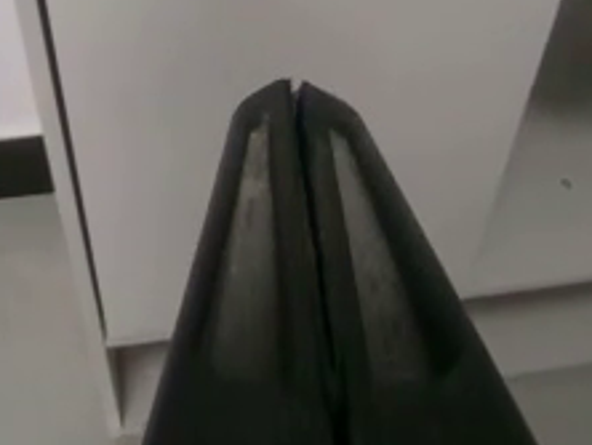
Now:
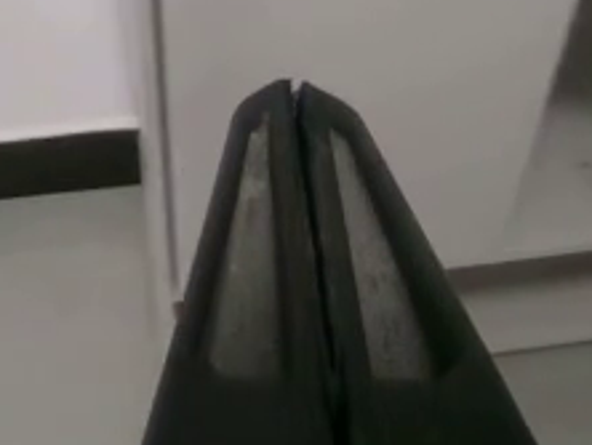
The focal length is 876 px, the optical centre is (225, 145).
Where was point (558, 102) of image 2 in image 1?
[538, 115]
